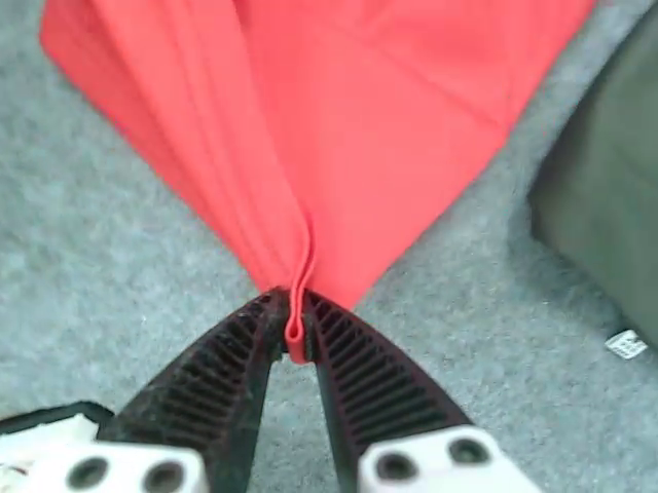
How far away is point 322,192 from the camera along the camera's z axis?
0.553ft

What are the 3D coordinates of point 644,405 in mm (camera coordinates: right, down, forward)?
(157, 81, 228)

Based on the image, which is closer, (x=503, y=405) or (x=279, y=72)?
(x=279, y=72)

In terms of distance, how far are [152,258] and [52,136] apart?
2.11 inches

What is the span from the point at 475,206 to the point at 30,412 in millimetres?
197

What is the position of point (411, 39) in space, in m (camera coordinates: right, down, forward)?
(0.031, -0.070, 0.164)

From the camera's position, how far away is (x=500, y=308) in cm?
20.2

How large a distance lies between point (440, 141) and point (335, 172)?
0.040m

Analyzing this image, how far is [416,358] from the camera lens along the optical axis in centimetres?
20.4

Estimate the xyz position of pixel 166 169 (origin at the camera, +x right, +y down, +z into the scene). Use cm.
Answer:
(-5.3, -2.4, 15.7)

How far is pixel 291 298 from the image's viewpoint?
13.6 cm

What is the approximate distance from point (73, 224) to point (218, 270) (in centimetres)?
5.4

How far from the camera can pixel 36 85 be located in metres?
0.157

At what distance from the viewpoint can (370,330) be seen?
0.113m

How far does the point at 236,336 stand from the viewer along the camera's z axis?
4.47 inches

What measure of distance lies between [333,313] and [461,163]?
83mm

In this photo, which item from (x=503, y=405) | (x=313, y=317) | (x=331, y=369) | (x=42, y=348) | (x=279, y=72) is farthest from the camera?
(x=503, y=405)

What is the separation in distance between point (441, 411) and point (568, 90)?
5.81 inches

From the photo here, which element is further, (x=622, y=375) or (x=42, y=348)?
(x=622, y=375)

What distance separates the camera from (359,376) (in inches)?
3.85

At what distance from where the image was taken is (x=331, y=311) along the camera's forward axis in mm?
123

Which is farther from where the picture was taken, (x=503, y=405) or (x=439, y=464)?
(x=503, y=405)

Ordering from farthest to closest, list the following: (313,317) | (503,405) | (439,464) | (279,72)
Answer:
(503,405), (279,72), (313,317), (439,464)
